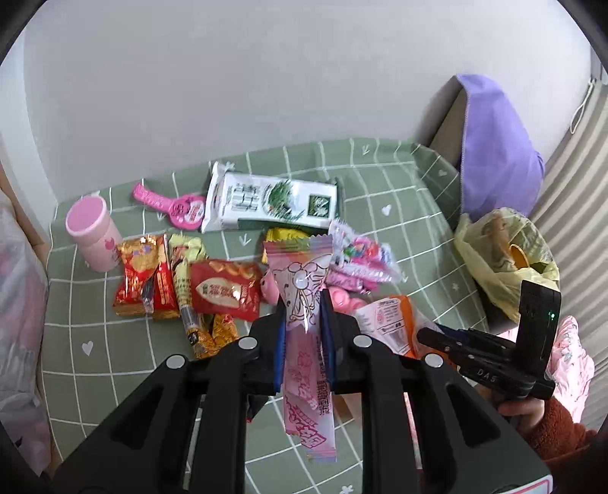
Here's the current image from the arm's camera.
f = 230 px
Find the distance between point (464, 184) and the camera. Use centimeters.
34.2 cm
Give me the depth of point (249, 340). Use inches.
3.1 in
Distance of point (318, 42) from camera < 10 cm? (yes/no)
no
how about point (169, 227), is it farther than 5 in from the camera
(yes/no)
yes
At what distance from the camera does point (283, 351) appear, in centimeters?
8.6 cm
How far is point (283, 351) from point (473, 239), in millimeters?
360 mm
